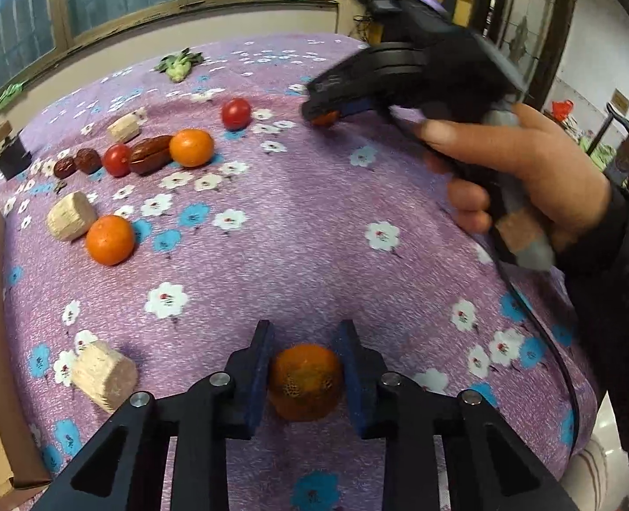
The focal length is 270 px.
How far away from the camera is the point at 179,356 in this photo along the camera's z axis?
0.377 ft

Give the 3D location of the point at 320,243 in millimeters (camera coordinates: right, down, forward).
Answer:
(4, -7, 161)

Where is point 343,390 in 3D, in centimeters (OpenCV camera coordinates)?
(1.2, 5.4, 10.0)

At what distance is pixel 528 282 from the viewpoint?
0.153 metres

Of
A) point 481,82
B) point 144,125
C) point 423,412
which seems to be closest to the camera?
point 423,412

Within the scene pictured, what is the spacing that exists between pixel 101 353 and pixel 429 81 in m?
0.194

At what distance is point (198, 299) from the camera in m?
0.133

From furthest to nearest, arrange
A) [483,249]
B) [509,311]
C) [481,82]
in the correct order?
[483,249]
[509,311]
[481,82]

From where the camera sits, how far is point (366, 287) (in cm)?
14.6

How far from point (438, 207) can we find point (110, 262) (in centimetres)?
22.9

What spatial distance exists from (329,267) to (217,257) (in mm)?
65

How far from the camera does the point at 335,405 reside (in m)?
0.097

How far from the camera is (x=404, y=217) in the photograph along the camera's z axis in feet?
0.590

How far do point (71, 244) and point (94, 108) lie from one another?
345mm

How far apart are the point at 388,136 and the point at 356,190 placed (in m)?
0.094

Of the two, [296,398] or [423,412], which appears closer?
[423,412]

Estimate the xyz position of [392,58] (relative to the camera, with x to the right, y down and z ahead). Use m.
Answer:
(0.039, -0.096, 0.103)

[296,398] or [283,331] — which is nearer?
[296,398]

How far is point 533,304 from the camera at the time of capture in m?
0.144

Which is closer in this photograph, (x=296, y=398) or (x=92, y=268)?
(x=296, y=398)

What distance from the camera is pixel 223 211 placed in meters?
0.171

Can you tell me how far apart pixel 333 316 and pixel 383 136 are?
0.612 ft

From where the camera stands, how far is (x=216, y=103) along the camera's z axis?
0.242 metres
